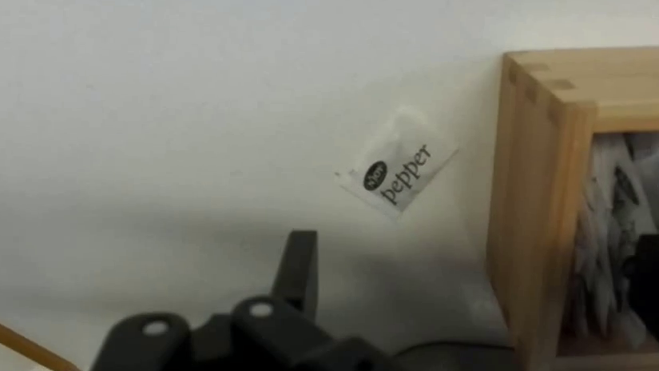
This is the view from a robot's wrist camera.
Determine whether the single pepper packet seen at <397, 170> is narrower than 5 cm.
Answer: Yes
How far is the wooden box seen at <534, 206> from the white counter seen at <166, 23>?
Answer: 12.9 cm
